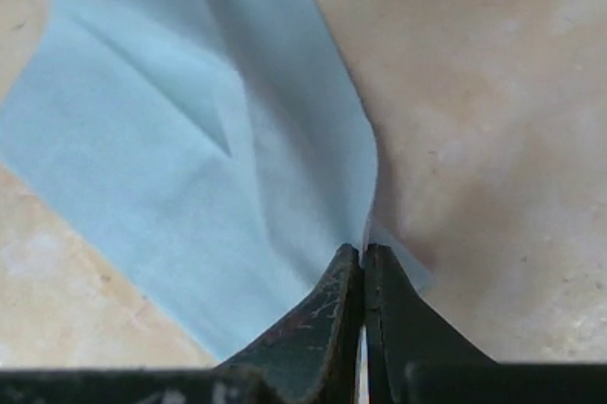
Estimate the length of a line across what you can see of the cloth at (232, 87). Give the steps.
Physical size: about 9.7 cm
Endpoints: (73, 225), (319, 12)
Size in pixels = sqrt((319 - 73)^2 + (225 - 12)^2) = 325 px
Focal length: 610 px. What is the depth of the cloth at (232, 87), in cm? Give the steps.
Depth = focal length * physical size / size in pixels = 610 * 9.7 / 325 = 18.2 cm
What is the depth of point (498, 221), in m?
0.161
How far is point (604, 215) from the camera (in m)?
0.157
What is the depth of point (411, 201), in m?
0.165
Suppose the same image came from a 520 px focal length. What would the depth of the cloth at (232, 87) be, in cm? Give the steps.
Depth = focal length * physical size / size in pixels = 520 * 9.7 / 325 = 15.5 cm
